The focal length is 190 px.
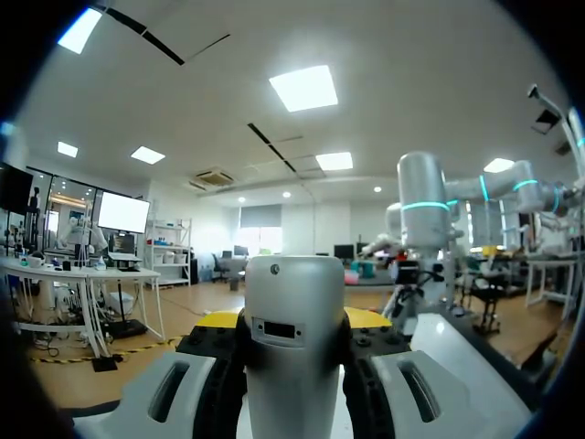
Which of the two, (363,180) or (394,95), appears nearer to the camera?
(394,95)

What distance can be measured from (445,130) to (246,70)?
2.68 meters

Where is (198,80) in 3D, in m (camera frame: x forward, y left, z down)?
(1.359, 1.003, -1.493)

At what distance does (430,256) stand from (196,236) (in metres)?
5.69

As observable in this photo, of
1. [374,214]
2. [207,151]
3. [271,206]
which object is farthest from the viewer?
[271,206]

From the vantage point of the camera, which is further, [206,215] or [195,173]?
[206,215]

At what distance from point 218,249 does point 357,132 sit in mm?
5184

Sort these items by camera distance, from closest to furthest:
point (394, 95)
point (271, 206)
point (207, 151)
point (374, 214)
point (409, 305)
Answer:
point (409, 305)
point (394, 95)
point (207, 151)
point (374, 214)
point (271, 206)

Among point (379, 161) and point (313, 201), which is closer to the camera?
point (379, 161)

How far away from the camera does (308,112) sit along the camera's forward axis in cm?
208.5

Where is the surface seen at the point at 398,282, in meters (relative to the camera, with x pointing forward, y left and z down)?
(0.299, -0.178, 0.098)

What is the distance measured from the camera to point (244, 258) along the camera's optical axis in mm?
5690

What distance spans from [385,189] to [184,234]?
5.37 metres

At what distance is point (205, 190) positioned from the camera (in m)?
4.89

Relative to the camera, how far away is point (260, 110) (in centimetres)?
200.0

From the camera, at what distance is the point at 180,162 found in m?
3.13

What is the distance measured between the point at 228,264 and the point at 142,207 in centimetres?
414.9

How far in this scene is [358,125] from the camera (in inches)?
89.40

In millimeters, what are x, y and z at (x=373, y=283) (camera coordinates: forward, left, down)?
(1553, -665, 496)

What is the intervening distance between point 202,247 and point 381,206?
5263mm

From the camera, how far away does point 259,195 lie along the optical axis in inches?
200.78

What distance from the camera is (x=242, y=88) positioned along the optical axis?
1.60m

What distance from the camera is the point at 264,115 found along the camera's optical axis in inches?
83.39
